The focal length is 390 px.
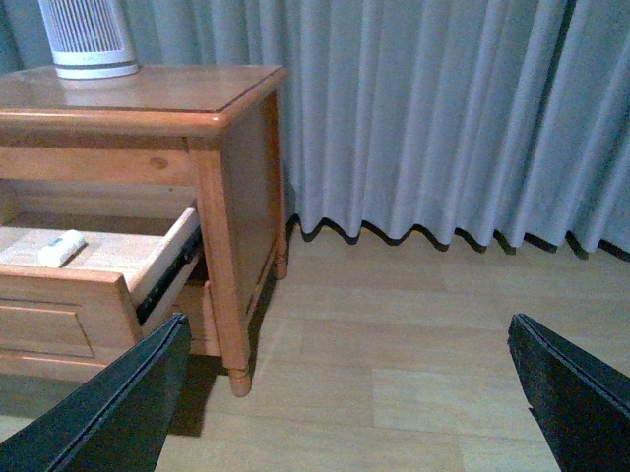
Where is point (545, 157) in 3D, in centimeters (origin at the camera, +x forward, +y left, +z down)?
(97.9, -58.1, -20.9)

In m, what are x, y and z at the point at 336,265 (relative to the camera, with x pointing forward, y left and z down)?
(1.066, -0.057, 0.066)

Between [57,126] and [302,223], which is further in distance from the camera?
[302,223]

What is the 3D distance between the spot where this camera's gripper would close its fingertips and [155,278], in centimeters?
37.0

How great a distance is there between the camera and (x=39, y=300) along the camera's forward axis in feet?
1.156

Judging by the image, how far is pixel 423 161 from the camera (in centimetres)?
102.6

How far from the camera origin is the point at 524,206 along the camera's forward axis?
1025mm

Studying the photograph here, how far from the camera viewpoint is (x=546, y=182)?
40.34 inches

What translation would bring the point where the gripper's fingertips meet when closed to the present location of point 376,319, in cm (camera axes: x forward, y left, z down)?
(78.2, -13.0, 15.4)

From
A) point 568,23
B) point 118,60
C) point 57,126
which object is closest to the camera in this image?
point 57,126

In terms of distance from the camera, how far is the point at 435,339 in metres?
0.830

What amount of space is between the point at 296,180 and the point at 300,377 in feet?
1.749

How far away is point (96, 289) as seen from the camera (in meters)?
0.336

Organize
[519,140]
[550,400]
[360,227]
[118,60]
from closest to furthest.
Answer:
[550,400] < [118,60] < [519,140] < [360,227]

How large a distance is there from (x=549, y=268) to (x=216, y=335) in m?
0.918

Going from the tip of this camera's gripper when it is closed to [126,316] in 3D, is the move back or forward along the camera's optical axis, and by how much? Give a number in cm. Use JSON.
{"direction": "forward", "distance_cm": 24.8}

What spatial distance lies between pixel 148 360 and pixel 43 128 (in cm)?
46.6

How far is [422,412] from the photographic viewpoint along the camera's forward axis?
67.6cm

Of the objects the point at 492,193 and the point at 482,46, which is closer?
the point at 482,46

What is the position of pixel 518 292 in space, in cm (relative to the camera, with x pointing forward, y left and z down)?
(97.0, -50.5, 12.9)

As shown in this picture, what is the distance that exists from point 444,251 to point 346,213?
0.999 feet

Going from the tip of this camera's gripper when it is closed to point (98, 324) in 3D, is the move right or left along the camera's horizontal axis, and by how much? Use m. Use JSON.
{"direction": "left", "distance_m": 0.207}

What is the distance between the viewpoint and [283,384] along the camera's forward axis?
0.723 meters

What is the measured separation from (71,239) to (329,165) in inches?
26.25

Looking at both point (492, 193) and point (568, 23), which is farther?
point (492, 193)

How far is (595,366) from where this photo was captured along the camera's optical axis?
0.255ft

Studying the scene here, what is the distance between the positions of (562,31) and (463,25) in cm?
21.0
